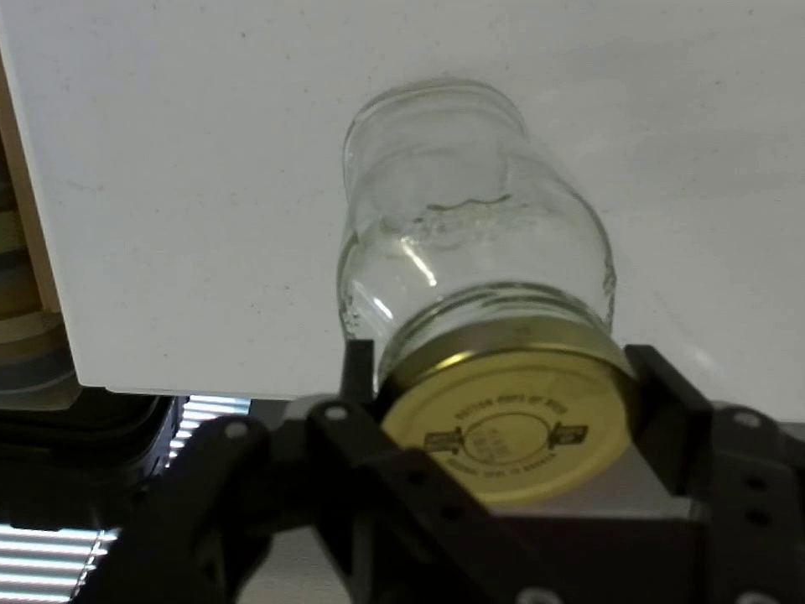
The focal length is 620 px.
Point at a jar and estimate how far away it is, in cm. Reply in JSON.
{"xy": [475, 278], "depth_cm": 15.5}
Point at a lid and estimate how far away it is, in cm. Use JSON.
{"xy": [509, 399], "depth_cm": 14.2}
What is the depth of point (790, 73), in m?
0.278
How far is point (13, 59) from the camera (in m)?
0.262
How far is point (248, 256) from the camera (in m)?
0.319
